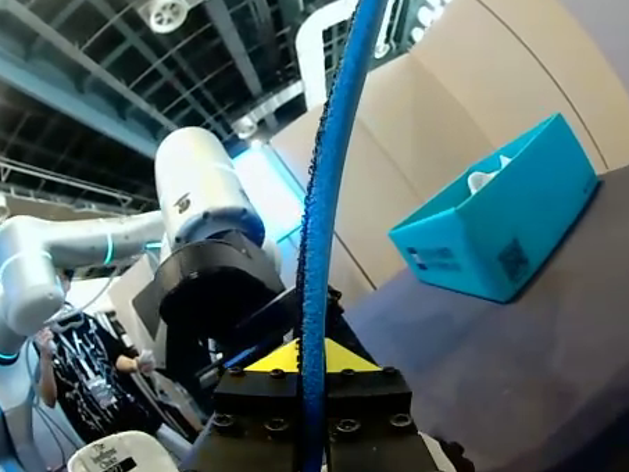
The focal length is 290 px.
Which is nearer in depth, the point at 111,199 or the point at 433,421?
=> the point at 433,421
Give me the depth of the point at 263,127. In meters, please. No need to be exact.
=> about 5.9 m
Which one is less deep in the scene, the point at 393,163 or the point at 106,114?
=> the point at 393,163
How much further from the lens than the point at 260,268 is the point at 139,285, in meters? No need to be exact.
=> about 2.2 m
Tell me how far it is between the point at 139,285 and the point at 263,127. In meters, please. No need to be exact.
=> about 4.5 m
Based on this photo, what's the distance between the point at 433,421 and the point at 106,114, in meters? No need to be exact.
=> about 5.3 m
